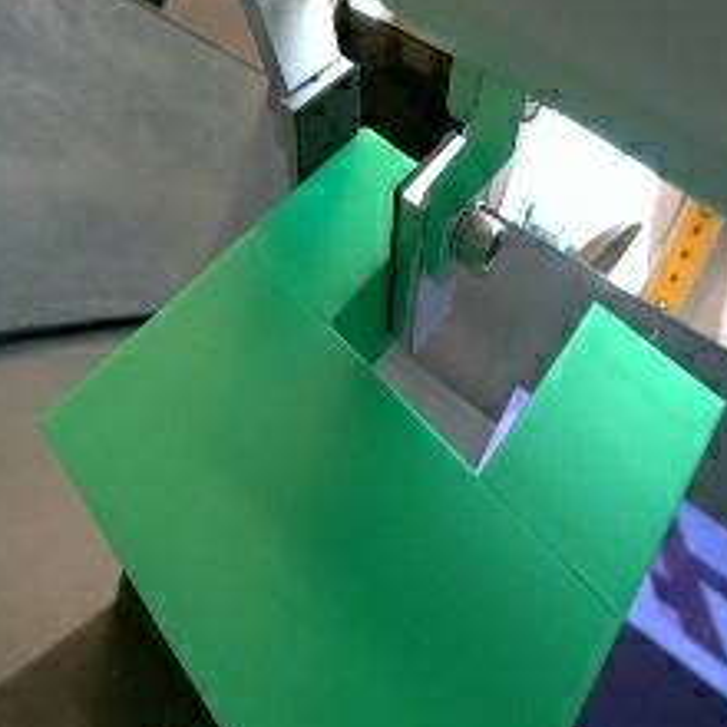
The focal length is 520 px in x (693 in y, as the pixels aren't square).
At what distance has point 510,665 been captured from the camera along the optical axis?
84 millimetres

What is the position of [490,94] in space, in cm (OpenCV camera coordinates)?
(2.6, -4.1, 10.6)

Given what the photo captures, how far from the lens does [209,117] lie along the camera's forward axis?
0.48m

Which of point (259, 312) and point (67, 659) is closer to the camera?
point (259, 312)

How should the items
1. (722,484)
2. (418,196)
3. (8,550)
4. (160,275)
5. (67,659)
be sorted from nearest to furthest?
1. (418,196)
2. (67,659)
3. (8,550)
4. (160,275)
5. (722,484)

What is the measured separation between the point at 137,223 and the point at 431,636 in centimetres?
34.7

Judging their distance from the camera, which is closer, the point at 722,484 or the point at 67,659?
the point at 67,659

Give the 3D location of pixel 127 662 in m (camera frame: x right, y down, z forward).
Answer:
(-0.078, 0.074, 0.163)

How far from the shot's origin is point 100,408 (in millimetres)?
103

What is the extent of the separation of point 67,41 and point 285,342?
1.132 ft

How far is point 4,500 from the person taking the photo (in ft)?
0.64

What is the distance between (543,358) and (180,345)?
48.3 centimetres

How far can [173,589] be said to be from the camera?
89 mm

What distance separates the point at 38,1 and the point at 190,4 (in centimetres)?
165.6

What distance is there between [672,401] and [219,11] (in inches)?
75.87

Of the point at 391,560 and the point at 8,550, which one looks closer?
the point at 391,560

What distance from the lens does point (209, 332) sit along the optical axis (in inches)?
4.37

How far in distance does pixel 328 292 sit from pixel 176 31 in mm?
442

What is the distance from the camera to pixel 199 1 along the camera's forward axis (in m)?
1.75

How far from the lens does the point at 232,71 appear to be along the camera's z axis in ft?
1.77

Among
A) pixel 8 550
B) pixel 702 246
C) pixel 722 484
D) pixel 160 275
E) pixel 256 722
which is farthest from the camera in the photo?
pixel 702 246

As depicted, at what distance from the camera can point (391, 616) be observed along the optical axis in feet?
0.29

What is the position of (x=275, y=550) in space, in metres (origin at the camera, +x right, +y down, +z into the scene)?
(-0.016, 0.025, 0.091)
